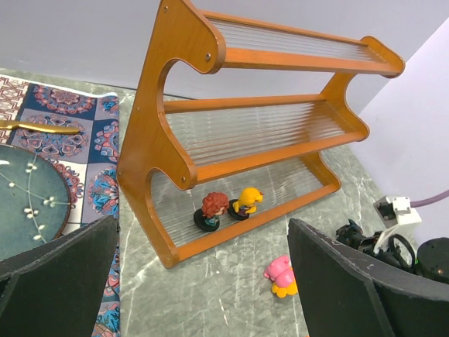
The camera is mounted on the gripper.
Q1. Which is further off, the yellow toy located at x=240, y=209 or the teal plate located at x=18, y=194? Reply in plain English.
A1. Between the yellow toy located at x=240, y=209 and the teal plate located at x=18, y=194, the greater distance from the camera belongs to the yellow toy.

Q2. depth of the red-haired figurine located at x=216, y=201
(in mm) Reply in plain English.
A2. The red-haired figurine located at x=216, y=201 lies at roughly 472 millimeters from the camera.

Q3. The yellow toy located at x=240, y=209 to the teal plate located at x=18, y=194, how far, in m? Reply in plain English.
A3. Measured point to point, the yellow toy located at x=240, y=209 and the teal plate located at x=18, y=194 are 0.341 meters apart.

